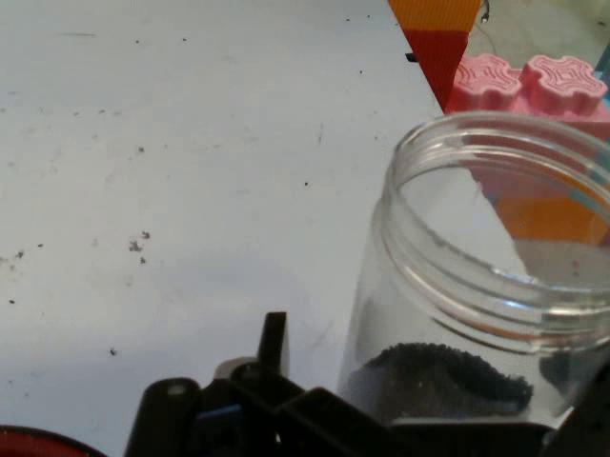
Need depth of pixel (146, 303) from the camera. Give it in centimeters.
Roughly 31.8 cm.
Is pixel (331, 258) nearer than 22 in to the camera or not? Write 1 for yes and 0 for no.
1
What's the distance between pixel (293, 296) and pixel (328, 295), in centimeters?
Roughly 2.1 cm.
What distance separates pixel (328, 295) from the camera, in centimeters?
Roughly 33.3 cm.
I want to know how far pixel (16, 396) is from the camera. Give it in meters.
Roughly 0.275 m.
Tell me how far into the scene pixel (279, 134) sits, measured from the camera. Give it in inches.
Roughly 17.2 in.
